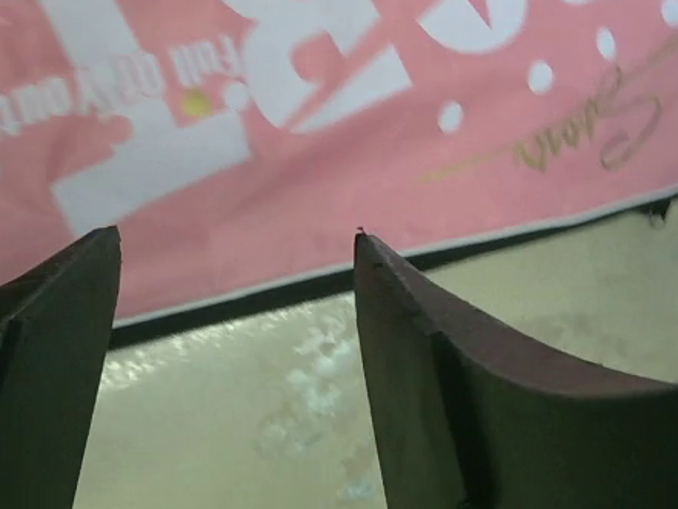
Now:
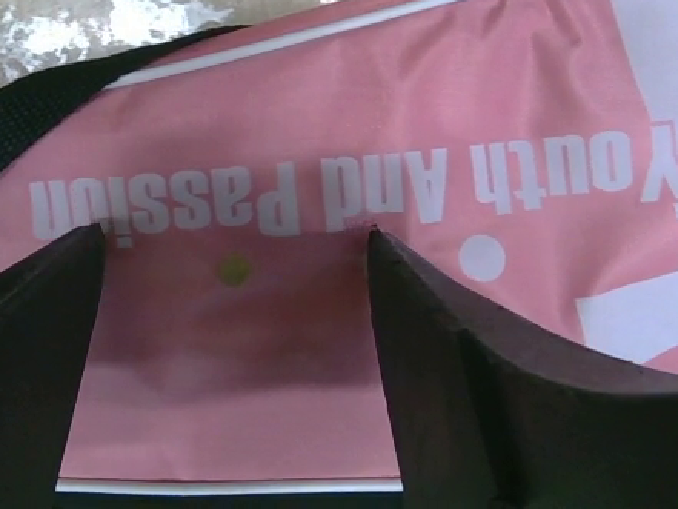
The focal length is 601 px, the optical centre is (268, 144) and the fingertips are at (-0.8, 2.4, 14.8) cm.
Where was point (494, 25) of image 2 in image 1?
out of view
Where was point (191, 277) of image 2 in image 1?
out of view
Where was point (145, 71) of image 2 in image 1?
out of view
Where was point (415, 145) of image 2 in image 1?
out of view
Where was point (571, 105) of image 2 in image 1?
[25, 67]
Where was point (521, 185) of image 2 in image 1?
out of view
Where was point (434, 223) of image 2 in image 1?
out of view
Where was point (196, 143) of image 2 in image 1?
out of view
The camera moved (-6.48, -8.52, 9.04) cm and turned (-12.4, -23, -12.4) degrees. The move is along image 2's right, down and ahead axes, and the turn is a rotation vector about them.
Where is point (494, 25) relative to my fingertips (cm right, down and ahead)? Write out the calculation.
Same point in image 1: out of view, so can't triangulate
Depth by eye ~ 15.9 cm
Right of the camera = (x - centre x) * depth / focal length = (494 - 268) * 15.9 / 601 = 6.0 cm
Down from the camera = (y - centre y) * depth / focal length = (25 - 144) * 15.9 / 601 = -3.1 cm
Offset = (right, down, depth) - fingertips = (6.0, -3.1, 15.9) - (-0.8, 2.4, 14.8) = (6.8, -5.5, 1.1) cm
Between the fingers? no
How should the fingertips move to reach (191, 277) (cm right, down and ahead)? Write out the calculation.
Same point in image 1: out of view, so can't triangulate
Depth by eye ~ 15.9 cm
Right of the camera = (x - centre x) * depth / focal length = (191 - 268) * 15.9 / 601 = -2.0 cm
Down from the camera = (y - centre y) * depth / focal length = (277 - 144) * 15.9 / 601 = 3.5 cm
Offset = (right, down, depth) - fingertips = (-2.0, 3.5, 15.9) - (-0.8, 2.4, 14.8) = (-1.2, 1.1, 1.1) cm
Between the fingers? maybe
